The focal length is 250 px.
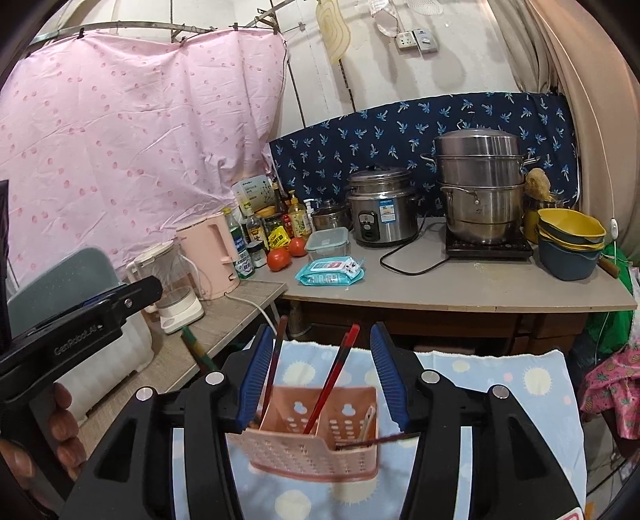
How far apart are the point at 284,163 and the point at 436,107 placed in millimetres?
796

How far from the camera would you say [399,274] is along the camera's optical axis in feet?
2.190

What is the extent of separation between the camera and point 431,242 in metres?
0.810

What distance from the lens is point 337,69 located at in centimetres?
91.8

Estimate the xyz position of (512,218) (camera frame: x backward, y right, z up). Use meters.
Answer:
(-0.545, 0.545, 0.144)

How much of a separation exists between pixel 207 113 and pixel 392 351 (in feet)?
3.812

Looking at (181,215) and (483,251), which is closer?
(483,251)

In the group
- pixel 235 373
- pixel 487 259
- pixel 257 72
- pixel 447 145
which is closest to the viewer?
pixel 235 373

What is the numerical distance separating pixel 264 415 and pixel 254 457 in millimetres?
85

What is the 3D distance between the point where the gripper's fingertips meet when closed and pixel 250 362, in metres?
0.050

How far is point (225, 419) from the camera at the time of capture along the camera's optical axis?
0.204ft

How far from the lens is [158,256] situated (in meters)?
0.564

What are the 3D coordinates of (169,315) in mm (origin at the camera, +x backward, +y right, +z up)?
(-607, -435, -132)

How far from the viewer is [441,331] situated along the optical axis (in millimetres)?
650

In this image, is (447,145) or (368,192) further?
(368,192)

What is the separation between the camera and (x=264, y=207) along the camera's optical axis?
116.5 cm

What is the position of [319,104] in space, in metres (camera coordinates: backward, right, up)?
(-1.056, -0.009, 0.830)

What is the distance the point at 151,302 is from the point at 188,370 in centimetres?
39.2

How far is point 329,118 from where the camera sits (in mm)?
1075

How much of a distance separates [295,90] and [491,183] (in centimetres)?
107.7

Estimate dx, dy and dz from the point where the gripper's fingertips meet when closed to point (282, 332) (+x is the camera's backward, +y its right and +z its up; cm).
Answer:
(-11.6, -4.1, -2.8)

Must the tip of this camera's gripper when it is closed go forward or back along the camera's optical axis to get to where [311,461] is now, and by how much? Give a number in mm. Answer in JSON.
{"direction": "forward", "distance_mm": 91}

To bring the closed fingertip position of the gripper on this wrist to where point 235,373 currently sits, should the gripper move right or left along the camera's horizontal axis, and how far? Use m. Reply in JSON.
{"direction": "left", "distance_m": 0.033}

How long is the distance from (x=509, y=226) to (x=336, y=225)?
2.303 ft

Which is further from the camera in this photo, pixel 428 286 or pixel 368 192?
pixel 368 192

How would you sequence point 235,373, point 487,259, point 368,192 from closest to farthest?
point 235,373
point 487,259
point 368,192

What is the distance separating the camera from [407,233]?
0.833m
